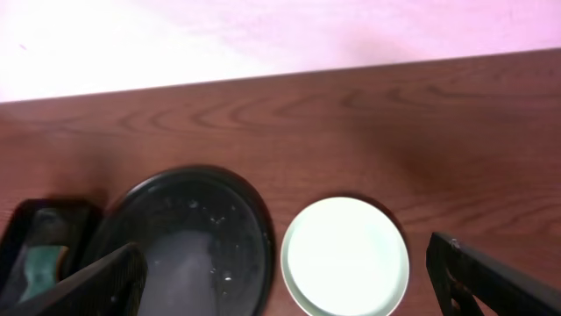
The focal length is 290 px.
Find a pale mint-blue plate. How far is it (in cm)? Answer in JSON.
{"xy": [344, 256], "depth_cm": 44.3}
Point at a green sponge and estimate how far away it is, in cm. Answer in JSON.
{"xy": [39, 264], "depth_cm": 52.7}
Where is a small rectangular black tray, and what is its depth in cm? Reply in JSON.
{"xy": [23, 223], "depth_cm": 58.5}
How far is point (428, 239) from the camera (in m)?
0.434
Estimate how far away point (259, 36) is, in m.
0.561
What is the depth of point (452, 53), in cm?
56.8
